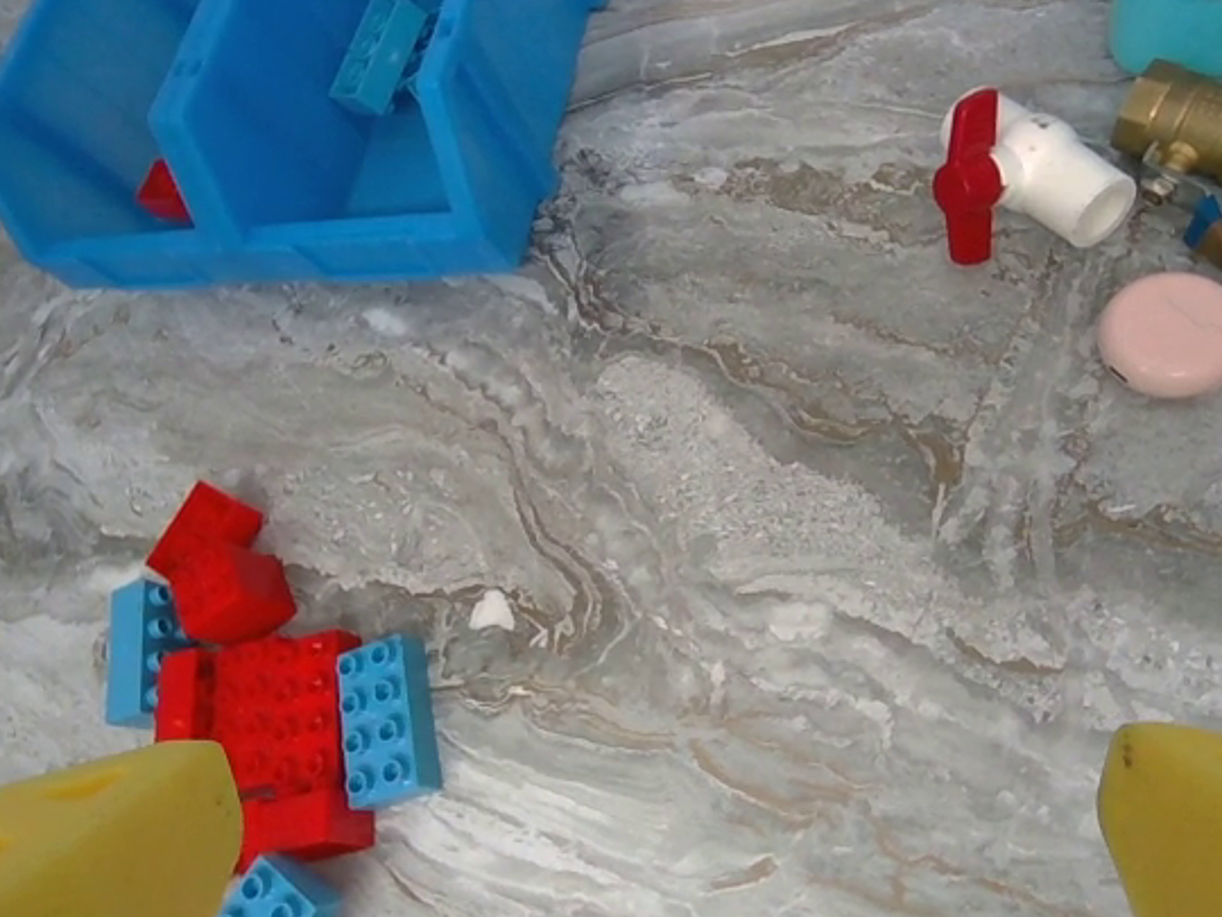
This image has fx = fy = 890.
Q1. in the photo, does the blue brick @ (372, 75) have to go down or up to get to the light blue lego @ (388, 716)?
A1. down

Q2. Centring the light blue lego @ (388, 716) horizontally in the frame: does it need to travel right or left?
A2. right

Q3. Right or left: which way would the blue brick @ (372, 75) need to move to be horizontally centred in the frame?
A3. right

